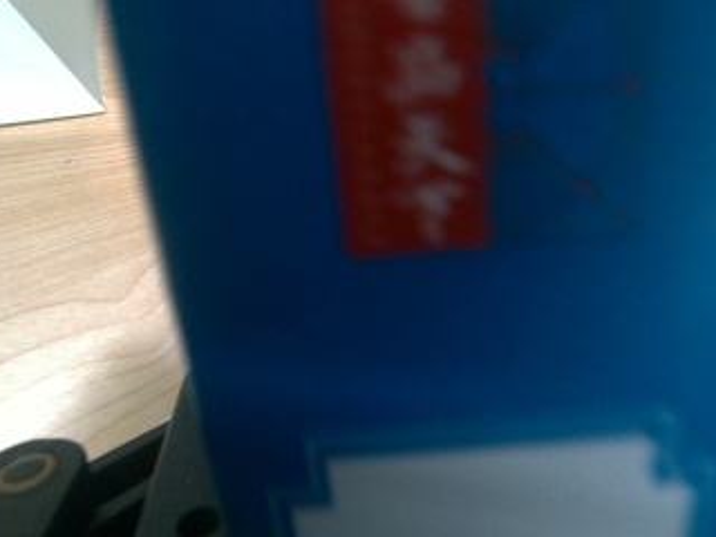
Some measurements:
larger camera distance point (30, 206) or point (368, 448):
point (30, 206)
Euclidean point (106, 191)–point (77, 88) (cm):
6.5
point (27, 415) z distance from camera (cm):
15.2
